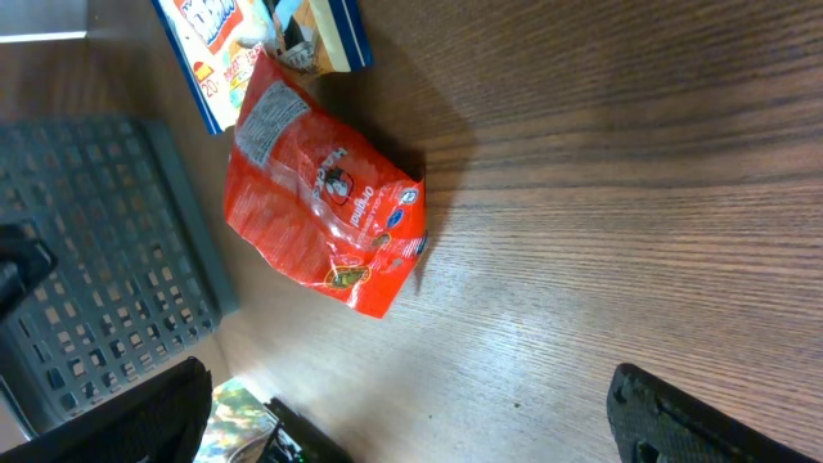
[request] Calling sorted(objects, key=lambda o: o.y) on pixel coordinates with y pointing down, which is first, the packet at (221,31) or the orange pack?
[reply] the packet
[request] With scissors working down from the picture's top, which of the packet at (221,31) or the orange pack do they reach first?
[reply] the packet
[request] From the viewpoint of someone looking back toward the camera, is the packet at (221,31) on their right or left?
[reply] right
